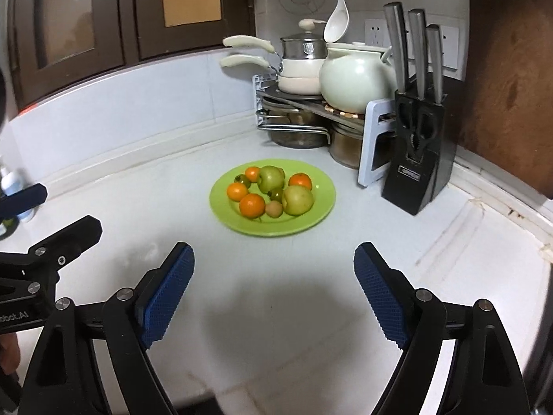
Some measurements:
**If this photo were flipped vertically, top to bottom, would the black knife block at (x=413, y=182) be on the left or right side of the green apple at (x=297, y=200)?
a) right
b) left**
a

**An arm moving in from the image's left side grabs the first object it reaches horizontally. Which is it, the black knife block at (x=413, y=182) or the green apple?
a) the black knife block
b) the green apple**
b

